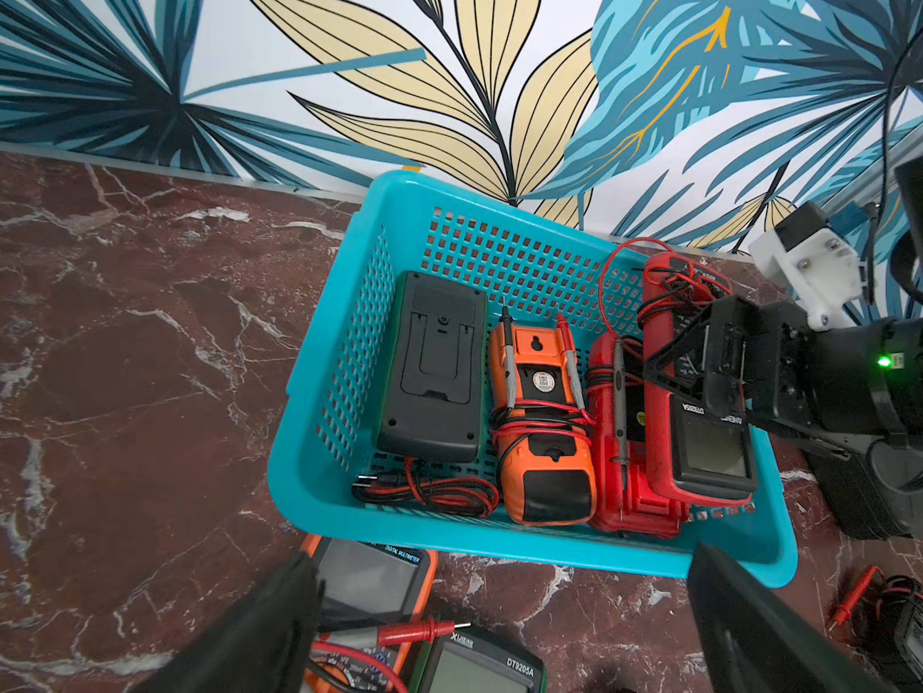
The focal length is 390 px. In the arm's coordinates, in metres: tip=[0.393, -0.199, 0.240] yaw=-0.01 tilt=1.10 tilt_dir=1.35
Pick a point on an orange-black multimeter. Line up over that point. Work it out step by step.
Orange-black multimeter: pixel (374, 578)
Where the gripper would land: (391, 600)
Offset right in the image ≈ -0.012 m
Offset up in the image ≈ 0.011 m
Image right, in the arm's axes = (cos(yaw), sin(yaw)) = (cos(-0.01), sin(-0.01)) = (1.000, -0.010)
Image up, in the arm's axes = (-sin(yaw), cos(yaw)) = (0.010, 1.000)
Move = offset right * image right + offset up * image up = -0.012 * (1.000, -0.010) + 0.011 * (0.010, 1.000) = (-0.012, 0.011) m
New position = tip + move = (0.393, -0.199) + (-0.012, 0.011) = (0.381, -0.188) m
Distance to move = sqrt((-0.012)^2 + 0.011^2) = 0.016 m
Lined up before moving (within 0.02 m)? 0.016 < 0.02, so yes
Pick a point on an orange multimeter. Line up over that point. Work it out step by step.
Orange multimeter: pixel (539, 417)
Where the gripper would land: (391, 600)
Offset right in the image ≈ 0.099 m
Offset up in the image ≈ 0.122 m
Image right, in the arm's axes = (cos(yaw), sin(yaw)) = (cos(-0.01), sin(-0.01)) = (1.000, -0.010)
Image up, in the arm's axes = (-sin(yaw), cos(yaw)) = (0.010, 1.000)
Move = offset right * image right + offset up * image up = 0.099 * (1.000, -0.010) + 0.122 * (0.010, 1.000) = (0.100, 0.121) m
New position = tip + move = (0.393, -0.199) + (0.100, 0.121) = (0.493, -0.078) m
Distance to move = sqrt(0.100^2 + 0.121^2) = 0.157 m
Lined up before moving (within 0.02 m)? 0.157 >= 0.02, so no
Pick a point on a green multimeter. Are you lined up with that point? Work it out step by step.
Green multimeter: pixel (469, 660)
Where the gripper would land: (391, 600)
Offset right in the image ≈ 0.055 m
Offset up in the image ≈ -0.029 m
Image right, in the arm's axes = (cos(yaw), sin(yaw)) = (cos(-0.01), sin(-0.01)) = (1.000, -0.010)
Image up, in the arm's axes = (-sin(yaw), cos(yaw)) = (0.010, 1.000)
Move = offset right * image right + offset up * image up = 0.055 * (1.000, -0.010) + (-0.029) * (0.010, 1.000) = (0.055, -0.030) m
New position = tip + move = (0.393, -0.199) + (0.055, -0.030) = (0.448, -0.229) m
Distance to move = sqrt(0.055^2 + (-0.030)^2) = 0.063 m
Lined up (within 0.02 m)? 0.063 >= 0.02, so no
